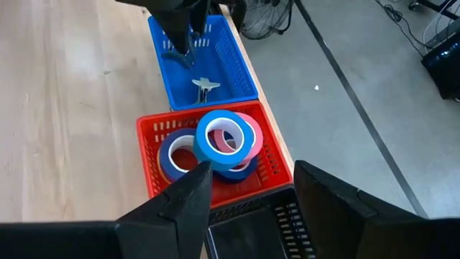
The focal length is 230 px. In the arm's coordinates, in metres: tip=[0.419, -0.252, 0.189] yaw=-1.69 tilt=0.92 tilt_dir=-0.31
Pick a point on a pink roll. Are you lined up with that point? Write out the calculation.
Pink roll: pixel (256, 146)
Spot straight below the gripper: (203, 227)
Gap right in the image ≈ 0.048 m
Gap up in the image ≈ 0.083 m
Image right, in the arm's axes = (cos(yaw), sin(yaw)) = (cos(-1.69), sin(-1.69)) = (-0.119, -0.993)
Image up, in the arm's axes = (-sin(yaw), cos(yaw)) = (0.993, -0.119)
Move = gap right × image right + gap up × image up = 0.048 × (-0.119, -0.993) + 0.083 × (0.993, -0.119) = (0.077, -0.058) m
New position = tip + move = (0.419, -0.252) + (0.077, -0.058) = (0.496, -0.310) m
Length of the move = √(0.077² + (-0.058)²) = 0.096 m
Lined up (within 0.02 m)? 0.096 ≥ 0.02, so no
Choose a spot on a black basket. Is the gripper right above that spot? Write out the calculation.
Black basket: pixel (257, 229)
Spot straight below the gripper: (203, 227)
Gap right in the image ≈ 0.065 m
Gap up in the image ≈ -0.001 m
Image right, in the arm's axes = (cos(yaw), sin(yaw)) = (cos(-1.69), sin(-1.69)) = (-0.119, -0.993)
Image up, in the arm's axes = (-sin(yaw), cos(yaw)) = (0.993, -0.119)
Move = gap right × image right + gap up × image up = 0.065 × (-0.119, -0.993) + (-0.001) × (0.993, -0.119) = (-0.009, -0.064) m
New position = tip + move = (0.419, -0.252) + (-0.009, -0.064) = (0.410, -0.316) m
Length of the move = √((-0.009)² + (-0.064)²) = 0.065 m
Lined up (within 0.02 m)? 0.065 ≥ 0.02, so no
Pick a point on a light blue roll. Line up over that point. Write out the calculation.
Light blue roll: pixel (223, 119)
Spot straight below the gripper: (203, 227)
Gap right in the image ≈ 0.003 m
Gap up in the image ≈ 0.098 m
Image right, in the arm's axes = (cos(yaw), sin(yaw)) = (cos(-1.69), sin(-1.69)) = (-0.119, -0.993)
Image up, in the arm's axes = (-sin(yaw), cos(yaw)) = (0.993, -0.119)
Move = gap right × image right + gap up × image up = 0.003 × (-0.119, -0.993) + 0.098 × (0.993, -0.119) = (0.097, -0.015) m
New position = tip + move = (0.419, -0.252) + (0.097, -0.015) = (0.516, -0.267) m
Length of the move = √(0.097² + (-0.015)²) = 0.098 m
Lined up before the move (within 0.02 m)? 0.098 ≥ 0.02, so no
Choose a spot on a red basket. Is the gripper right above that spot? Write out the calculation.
Red basket: pixel (272, 175)
Spot straight below the gripper: (203, 227)
Gap right in the image ≈ 0.077 m
Gap up in the image ≈ 0.059 m
Image right, in the arm's axes = (cos(yaw), sin(yaw)) = (cos(-1.69), sin(-1.69)) = (-0.119, -0.993)
Image up, in the arm's axes = (-sin(yaw), cos(yaw)) = (0.993, -0.119)
Move = gap right × image right + gap up × image up = 0.077 × (-0.119, -0.993) + 0.059 × (0.993, -0.119) = (0.049, -0.083) m
New position = tip + move = (0.419, -0.252) + (0.049, -0.083) = (0.468, -0.335) m
Length of the move = √(0.049² + (-0.083)²) = 0.096 m
Lined up (within 0.02 m)? 0.096 ≥ 0.02, so no
